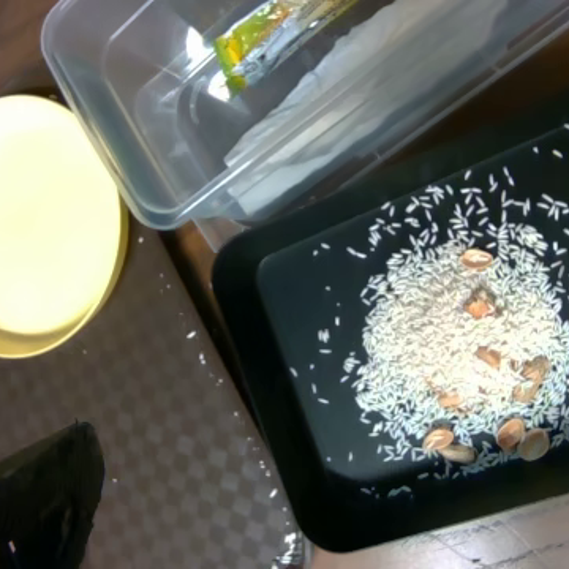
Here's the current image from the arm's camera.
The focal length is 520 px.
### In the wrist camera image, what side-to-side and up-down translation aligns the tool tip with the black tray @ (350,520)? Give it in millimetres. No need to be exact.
0 millimetres to the right and 187 millimetres down

